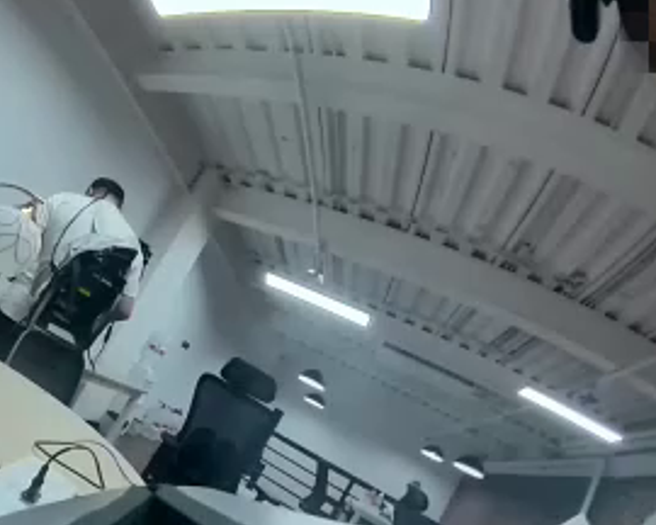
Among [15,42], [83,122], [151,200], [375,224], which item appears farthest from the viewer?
[375,224]

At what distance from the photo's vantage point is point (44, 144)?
1684 mm

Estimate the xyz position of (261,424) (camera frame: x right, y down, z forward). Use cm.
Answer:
(-29.1, 80.8, 173.8)

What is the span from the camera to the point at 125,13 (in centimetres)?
193.6

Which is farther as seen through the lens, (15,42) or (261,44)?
(261,44)

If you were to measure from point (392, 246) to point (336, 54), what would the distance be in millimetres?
1681

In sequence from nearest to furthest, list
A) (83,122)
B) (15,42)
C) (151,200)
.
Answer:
(15,42), (83,122), (151,200)

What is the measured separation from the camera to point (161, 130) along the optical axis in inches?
102.86

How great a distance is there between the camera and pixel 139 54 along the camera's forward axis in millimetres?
2153

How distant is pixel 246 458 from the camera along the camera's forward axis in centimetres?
165.1

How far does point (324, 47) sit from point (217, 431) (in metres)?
2.152

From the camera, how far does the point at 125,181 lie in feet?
8.049

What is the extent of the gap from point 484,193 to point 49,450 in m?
2.794

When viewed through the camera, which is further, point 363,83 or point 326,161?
point 326,161

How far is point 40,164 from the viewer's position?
167.7cm

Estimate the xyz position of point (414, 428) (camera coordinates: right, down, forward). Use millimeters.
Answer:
(1278, 2173, 4982)

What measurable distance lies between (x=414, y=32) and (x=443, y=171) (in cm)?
99.2

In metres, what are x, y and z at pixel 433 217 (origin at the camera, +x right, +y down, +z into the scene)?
(0.826, -0.349, 3.088)

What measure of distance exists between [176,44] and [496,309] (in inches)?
122.86

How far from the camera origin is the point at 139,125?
7.996ft

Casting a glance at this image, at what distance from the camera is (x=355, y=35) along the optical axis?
1943 mm

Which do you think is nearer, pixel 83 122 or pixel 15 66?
pixel 15 66

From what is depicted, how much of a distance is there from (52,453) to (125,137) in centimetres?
248.6
